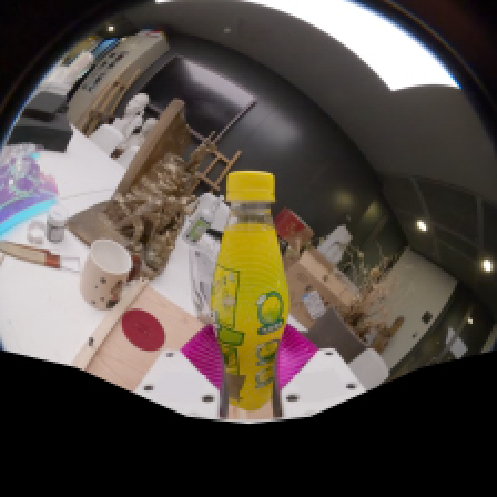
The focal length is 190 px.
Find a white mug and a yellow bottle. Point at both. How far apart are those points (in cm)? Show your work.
White mug: pixel (105, 271), depth ≈ 23.0 cm
Yellow bottle: pixel (251, 289), depth ≈ 10.6 cm
Offset across the image ≈ 21.7 cm
Depth offset = 23.0 − 10.6 = 12.4 cm
Straight-line distance = √(offset across the image² + depth offset²) = √(21.7² + 12.4²) = 25.0 cm
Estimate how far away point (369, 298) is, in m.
0.586
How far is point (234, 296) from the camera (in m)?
0.107
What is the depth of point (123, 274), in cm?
26.0
